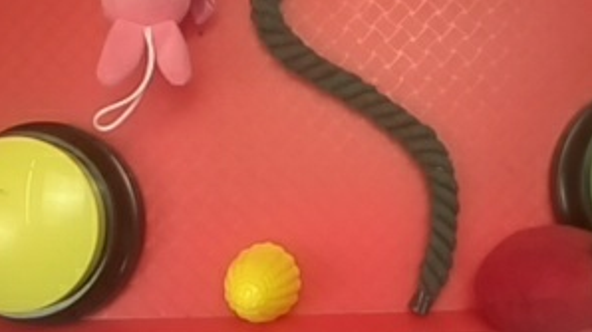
Q1. In the camera's view, should the gripper head left or right to get from the red plush strawberry @ (543,285) to the yellow button @ (14,223)?
A1. Left

Q2. If you pan a magnifier downward starting at the photo's top edge, which of the yellow button @ (14,223) or the yellow corn toy does it pass over first?
A2. The yellow button

Q3. If this picture were rotated 180 degrees, would the yellow button @ (14,223) end up to the right or left of the yellow corn toy?
A3. Right

Q4. If a robot asked for the leftmost of the red plush strawberry @ (543,285) and the yellow corn toy picked the red plush strawberry @ (543,285), did it make a mistake?
A4. Yes

